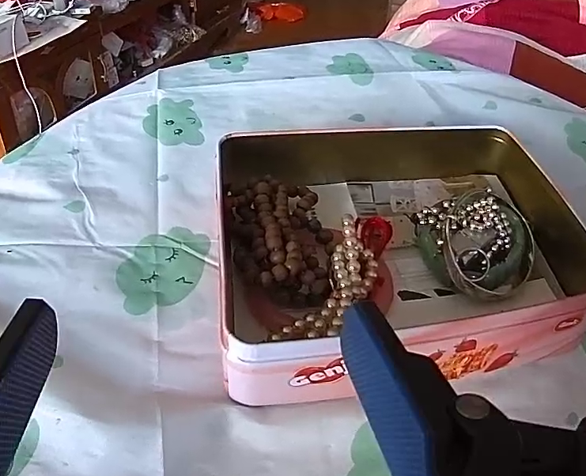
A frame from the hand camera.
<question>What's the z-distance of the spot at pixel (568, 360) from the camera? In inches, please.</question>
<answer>Maybe 9 in.</answer>
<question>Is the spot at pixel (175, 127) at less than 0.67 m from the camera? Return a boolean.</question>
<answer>True</answer>
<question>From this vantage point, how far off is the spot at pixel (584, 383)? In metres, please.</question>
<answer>It's about 0.21 m away.</answer>
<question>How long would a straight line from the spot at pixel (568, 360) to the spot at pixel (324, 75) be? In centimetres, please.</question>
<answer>My estimate is 31 cm.</answer>
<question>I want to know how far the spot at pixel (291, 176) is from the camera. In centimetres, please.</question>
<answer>Approximately 31 cm.</answer>
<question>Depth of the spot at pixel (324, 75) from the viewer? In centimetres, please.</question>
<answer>It's roughly 42 cm from the lens.</answer>
